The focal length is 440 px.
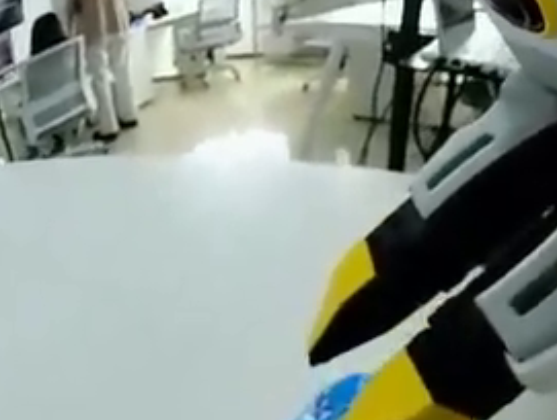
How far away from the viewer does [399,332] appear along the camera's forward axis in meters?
0.27

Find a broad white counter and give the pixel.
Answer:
(58,396)

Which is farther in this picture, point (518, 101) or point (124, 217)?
point (124, 217)

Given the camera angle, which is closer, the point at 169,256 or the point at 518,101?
the point at 518,101

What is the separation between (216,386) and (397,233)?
0.592ft

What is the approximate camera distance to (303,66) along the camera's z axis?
4081 mm

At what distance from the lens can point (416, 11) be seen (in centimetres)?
64.3

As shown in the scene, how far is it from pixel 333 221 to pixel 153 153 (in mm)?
2557

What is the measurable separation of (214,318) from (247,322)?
2.7 cm

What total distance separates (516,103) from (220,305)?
25.9cm

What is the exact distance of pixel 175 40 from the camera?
13.308ft

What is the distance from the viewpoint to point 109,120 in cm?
299.7

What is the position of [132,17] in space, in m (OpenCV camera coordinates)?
(-1.489, -1.819, 3.666)

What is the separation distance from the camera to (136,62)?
338.9cm

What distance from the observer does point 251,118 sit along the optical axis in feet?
9.87

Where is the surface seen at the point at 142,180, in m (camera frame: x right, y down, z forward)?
(-0.179, -0.045, 0.551)

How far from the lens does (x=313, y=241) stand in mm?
375

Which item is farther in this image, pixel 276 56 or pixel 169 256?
pixel 276 56
